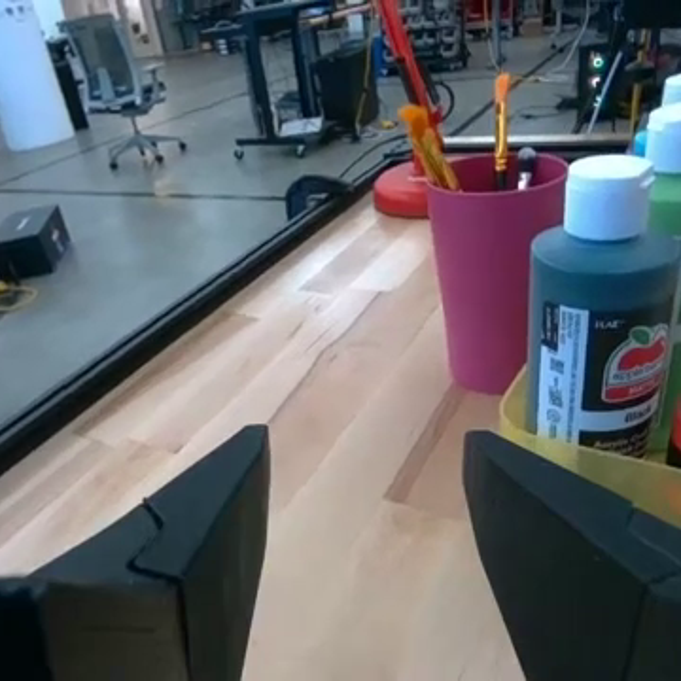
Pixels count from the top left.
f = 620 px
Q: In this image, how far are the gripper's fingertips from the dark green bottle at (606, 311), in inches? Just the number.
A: 5.4
